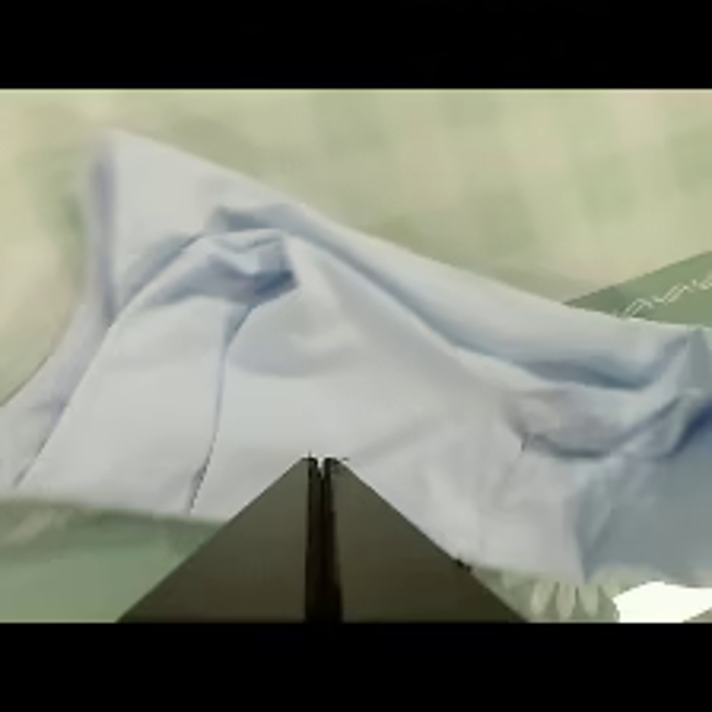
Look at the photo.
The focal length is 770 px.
**Please report the distance between the lens and the point at 239,205.**
~39.7 cm.

**I want to know how far the point at 643,239 is from the point at 570,294.**
~6.7 cm.

**How far off is the point at 643,239 from whoever took this picture?**
~49.0 cm.

**I want to know how far the point at 484,138 is from the point at 503,316.**
~10.5 cm.

**Where along the depth axis is the point at 570,294, counting from the camera?**
~47.2 cm.

**the depth at the point at 503,316?**
~45.5 cm.

**For this image, determine the depth of the point at 484,138.**
~44.8 cm.

**What depth would a depth sensor at the camera report for the point at 561,557?**
~47.0 cm.

